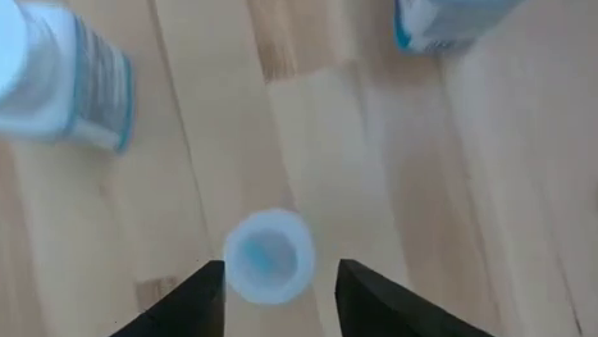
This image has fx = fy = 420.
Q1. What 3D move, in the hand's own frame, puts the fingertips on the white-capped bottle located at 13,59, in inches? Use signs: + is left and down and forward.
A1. [3, -2, 2]

